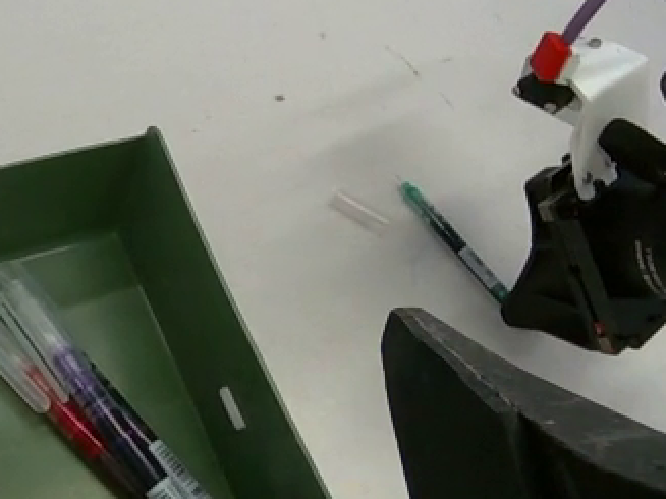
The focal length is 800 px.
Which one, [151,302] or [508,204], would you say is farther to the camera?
[508,204]

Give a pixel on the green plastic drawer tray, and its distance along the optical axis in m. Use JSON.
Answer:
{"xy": [165, 247], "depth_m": 0.270}

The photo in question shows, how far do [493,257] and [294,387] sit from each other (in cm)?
17.1

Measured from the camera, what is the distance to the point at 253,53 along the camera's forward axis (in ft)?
1.85

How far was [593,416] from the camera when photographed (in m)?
0.10

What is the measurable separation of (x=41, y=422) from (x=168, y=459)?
0.04m

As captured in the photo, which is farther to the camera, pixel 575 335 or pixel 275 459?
pixel 575 335

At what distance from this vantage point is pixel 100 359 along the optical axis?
0.917 ft

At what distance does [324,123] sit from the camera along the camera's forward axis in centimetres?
55.5

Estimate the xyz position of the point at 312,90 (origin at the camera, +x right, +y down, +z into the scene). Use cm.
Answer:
(-1.5, -11.1, 56.6)

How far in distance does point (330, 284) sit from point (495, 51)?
10.20 inches

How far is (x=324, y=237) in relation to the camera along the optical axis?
1.679ft

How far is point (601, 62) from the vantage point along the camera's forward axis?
40.7 cm

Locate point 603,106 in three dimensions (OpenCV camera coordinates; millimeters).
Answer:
(126, -68, 404)

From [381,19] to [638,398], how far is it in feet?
1.05

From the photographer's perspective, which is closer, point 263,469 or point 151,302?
point 263,469

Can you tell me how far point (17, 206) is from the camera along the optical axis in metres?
0.26

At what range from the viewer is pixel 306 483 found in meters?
0.23
